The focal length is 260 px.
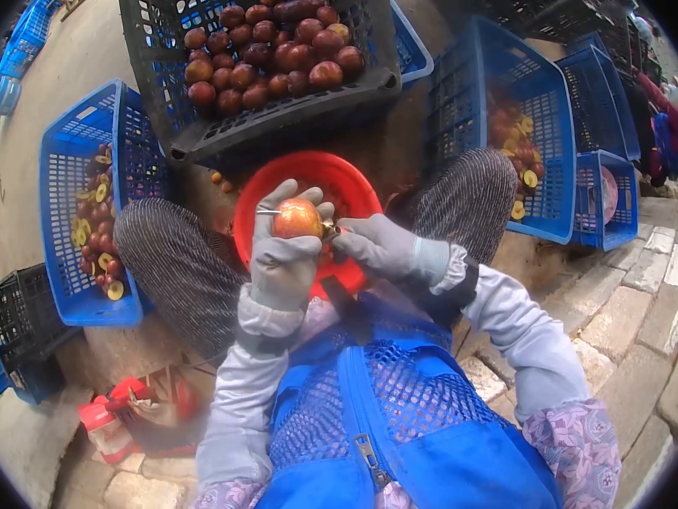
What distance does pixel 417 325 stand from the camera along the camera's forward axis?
0.361m

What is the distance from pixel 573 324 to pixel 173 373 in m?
1.341

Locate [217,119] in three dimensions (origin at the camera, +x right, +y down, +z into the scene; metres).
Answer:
(-0.228, -0.255, 0.402)

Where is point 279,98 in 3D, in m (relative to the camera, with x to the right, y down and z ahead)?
(-0.109, -0.290, 0.412)

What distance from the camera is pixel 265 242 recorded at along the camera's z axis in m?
0.234

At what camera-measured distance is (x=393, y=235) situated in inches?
11.14

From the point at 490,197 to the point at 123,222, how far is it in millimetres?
471

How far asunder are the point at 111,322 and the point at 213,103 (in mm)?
524

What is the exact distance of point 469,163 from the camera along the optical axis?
29.8 centimetres

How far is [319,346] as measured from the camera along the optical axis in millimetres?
332

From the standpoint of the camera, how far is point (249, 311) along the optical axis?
24.6 cm

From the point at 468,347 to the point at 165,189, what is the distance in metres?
1.030

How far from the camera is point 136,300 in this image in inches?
15.49

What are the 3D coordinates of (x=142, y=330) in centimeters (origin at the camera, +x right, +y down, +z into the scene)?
(-69.2, 27.2, 69.6)

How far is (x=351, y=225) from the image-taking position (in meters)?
0.284

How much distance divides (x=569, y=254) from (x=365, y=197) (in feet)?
3.764

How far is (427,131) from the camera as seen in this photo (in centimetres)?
69.6
